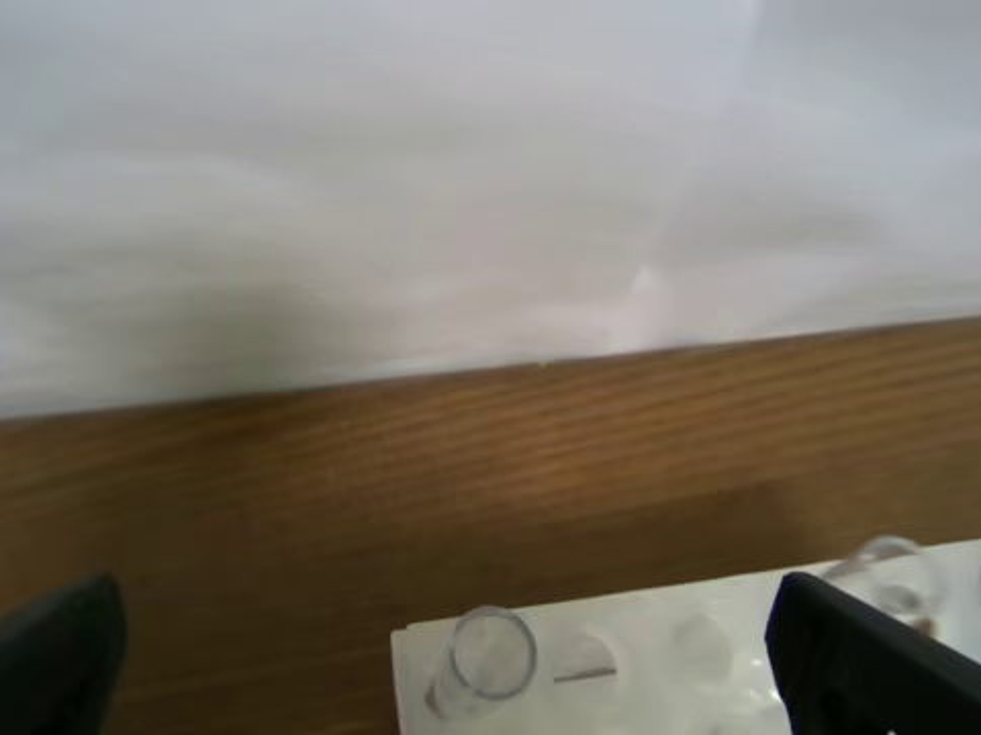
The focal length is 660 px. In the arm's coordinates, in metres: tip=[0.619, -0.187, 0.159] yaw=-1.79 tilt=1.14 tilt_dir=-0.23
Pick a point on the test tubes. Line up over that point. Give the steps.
Test tubes: pixel (495, 652)
Where the gripper would land: (432, 720)
Gap right in the picture ≈ 0.014 m
Gap up in the picture ≈ 0.014 m
Picture right, in the arm's axes = (cos(yaw), sin(yaw)) = (cos(-1.79), sin(-1.79)) = (-0.217, -0.976)
Picture up, in the arm's axes = (-sin(yaw), cos(yaw)) = (0.976, -0.217)
Move = gap right × picture right + gap up × picture up = 0.014 × (-0.217, -0.976) + 0.014 × (0.976, -0.217) = (0.011, -0.017) m
New position = tip + move = (0.619, -0.187) + (0.011, -0.017) = (0.630, -0.204) m
Distance to move = √(0.011² + (-0.017)²) = 0.02025 m
Lined up already (within 0.02 m)? 0.02025 ≥ 0.02, so no
